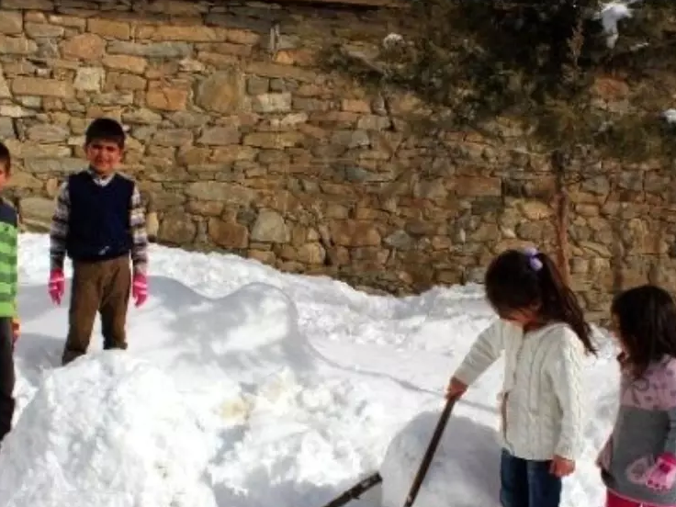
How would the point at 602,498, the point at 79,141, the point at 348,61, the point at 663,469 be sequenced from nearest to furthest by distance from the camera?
the point at 663,469, the point at 602,498, the point at 348,61, the point at 79,141

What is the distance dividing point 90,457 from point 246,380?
55.7 inches

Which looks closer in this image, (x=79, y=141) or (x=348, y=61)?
(x=348, y=61)

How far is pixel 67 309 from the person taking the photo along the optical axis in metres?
5.12

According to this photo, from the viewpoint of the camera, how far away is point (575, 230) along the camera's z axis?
8731 millimetres

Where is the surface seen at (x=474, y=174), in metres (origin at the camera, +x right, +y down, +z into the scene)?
(1.29, -0.74, 8.57)

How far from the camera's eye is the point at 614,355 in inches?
282

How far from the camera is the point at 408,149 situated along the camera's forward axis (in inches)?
334

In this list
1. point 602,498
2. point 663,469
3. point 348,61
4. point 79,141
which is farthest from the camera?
point 79,141

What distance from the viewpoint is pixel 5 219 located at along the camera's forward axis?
3.86m

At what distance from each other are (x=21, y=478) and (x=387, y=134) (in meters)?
5.80

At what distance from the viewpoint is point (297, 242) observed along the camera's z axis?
27.6 ft

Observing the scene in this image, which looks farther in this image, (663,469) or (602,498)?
(602,498)

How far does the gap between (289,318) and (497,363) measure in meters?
1.70

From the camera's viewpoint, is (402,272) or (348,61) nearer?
(348,61)

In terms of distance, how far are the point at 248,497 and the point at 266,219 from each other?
16.1 ft

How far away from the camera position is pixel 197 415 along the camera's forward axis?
4.02m

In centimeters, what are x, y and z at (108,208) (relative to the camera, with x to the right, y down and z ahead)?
(-107, -21, 427)

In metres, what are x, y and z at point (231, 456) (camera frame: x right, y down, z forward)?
(-0.44, 0.85, 3.83)

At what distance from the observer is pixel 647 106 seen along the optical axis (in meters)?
6.01

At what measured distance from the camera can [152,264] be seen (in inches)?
299

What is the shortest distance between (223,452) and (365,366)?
177 cm

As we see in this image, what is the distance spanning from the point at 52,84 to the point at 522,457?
6.15m
